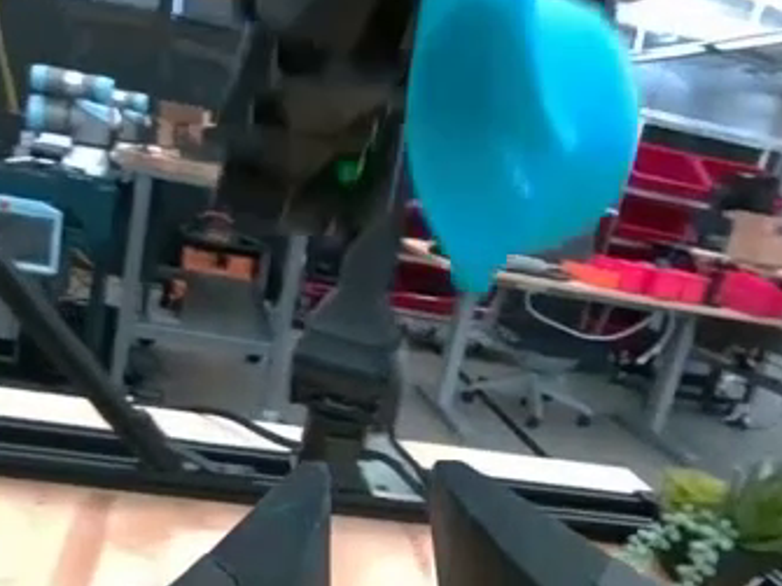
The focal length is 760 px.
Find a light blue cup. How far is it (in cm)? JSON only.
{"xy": [521, 113], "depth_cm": 17.0}
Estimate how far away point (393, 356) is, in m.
0.601
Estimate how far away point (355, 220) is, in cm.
37.3
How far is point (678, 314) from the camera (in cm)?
343.9
